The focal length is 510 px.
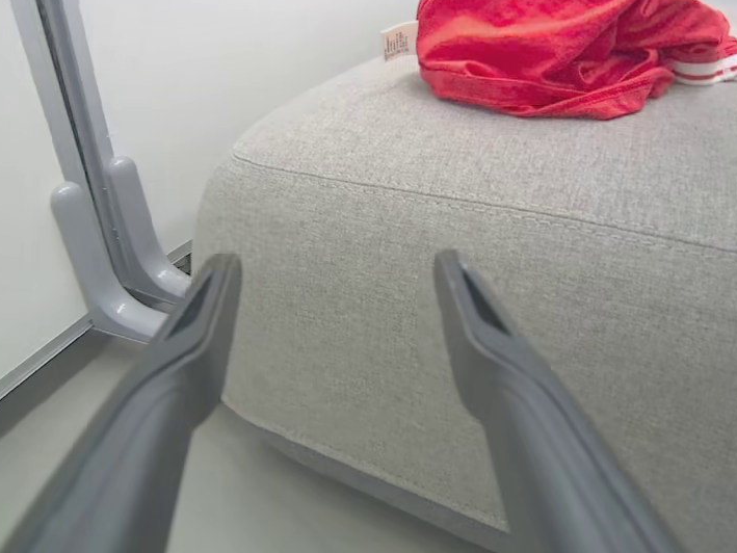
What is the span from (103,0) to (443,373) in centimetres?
53.6

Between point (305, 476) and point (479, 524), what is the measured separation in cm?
21.1

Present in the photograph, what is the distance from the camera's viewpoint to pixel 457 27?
337mm

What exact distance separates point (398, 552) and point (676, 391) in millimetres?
313

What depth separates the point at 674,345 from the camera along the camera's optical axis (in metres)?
0.24

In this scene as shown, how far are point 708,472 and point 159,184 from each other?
65.2 centimetres

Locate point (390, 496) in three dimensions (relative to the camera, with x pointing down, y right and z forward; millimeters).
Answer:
(177, 18, 428)

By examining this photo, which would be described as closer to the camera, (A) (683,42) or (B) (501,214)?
(B) (501,214)

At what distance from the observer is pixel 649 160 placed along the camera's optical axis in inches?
10.71

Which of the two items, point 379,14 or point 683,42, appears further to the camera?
point 379,14

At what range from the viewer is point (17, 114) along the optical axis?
1.539 ft

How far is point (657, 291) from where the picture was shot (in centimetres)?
24.5

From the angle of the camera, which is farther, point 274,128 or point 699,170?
point 274,128

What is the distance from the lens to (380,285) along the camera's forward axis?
0.997ft

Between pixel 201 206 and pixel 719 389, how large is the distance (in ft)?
1.12

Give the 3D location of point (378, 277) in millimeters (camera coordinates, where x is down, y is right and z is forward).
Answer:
(0, 7, 303)

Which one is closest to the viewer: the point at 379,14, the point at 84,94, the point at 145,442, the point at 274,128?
the point at 145,442

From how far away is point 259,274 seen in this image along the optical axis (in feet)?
1.14

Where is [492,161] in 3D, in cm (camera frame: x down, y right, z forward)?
(-6.7, 7.2, 29.2)

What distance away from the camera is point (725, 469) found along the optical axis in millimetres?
257

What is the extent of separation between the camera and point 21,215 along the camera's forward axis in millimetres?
501

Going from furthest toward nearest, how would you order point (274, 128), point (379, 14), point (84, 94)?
point (379, 14)
point (84, 94)
point (274, 128)

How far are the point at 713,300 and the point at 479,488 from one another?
0.19 meters
